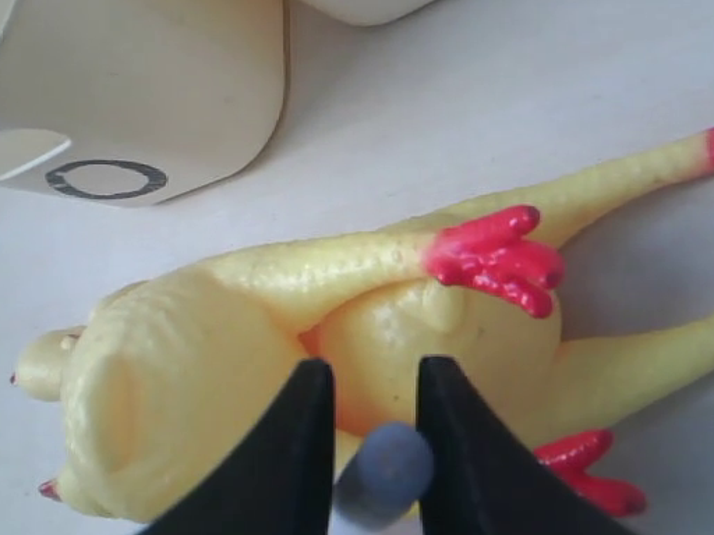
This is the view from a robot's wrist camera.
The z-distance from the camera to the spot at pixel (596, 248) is 9.6 inches.
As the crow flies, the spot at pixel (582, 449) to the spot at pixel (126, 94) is 9.1 inches.
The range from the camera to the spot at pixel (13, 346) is 19.8 inches.
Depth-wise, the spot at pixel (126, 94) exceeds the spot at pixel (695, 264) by 2.6 inches.
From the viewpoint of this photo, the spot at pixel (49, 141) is 12.0 inches away.
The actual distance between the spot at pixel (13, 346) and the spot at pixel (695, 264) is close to 17.9 inches.
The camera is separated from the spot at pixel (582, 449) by 6.0 inches.
